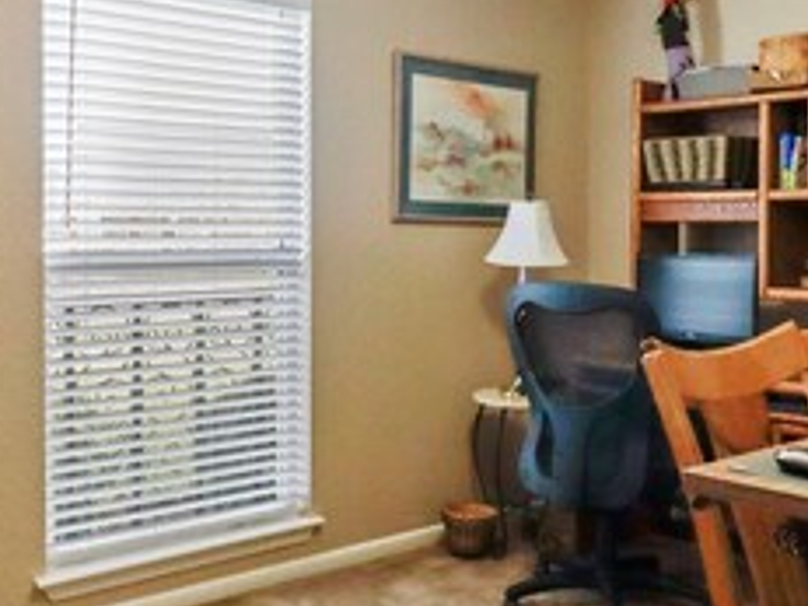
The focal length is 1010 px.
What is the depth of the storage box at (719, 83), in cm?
365.0
